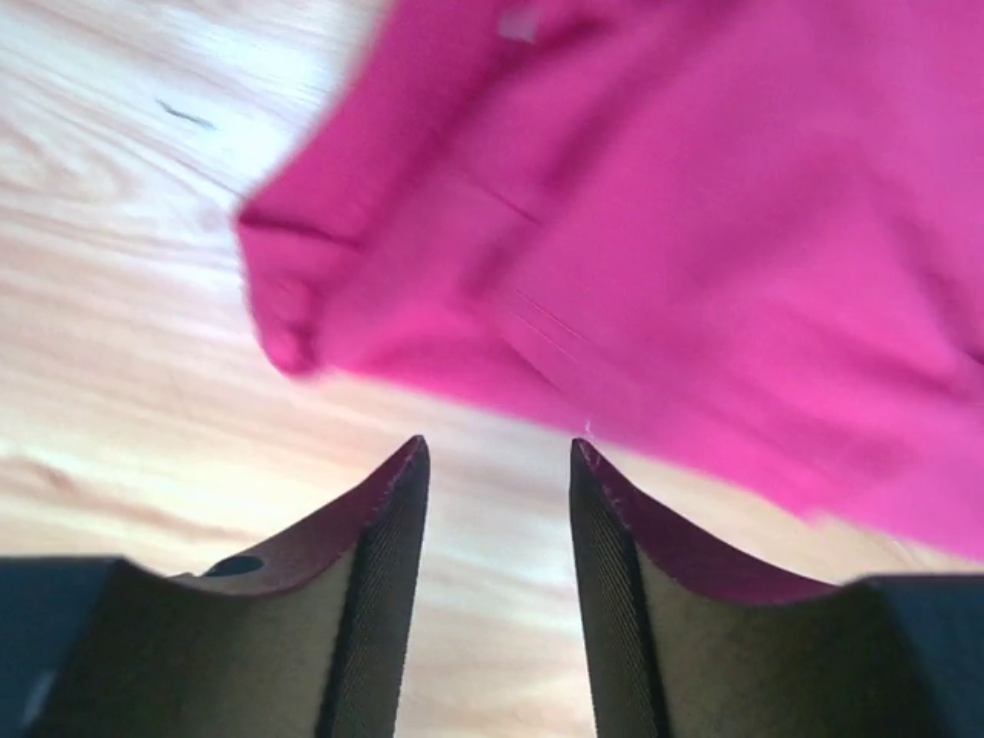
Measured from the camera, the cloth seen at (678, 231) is eighteen centimetres away.
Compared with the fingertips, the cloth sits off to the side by five centimetres right.
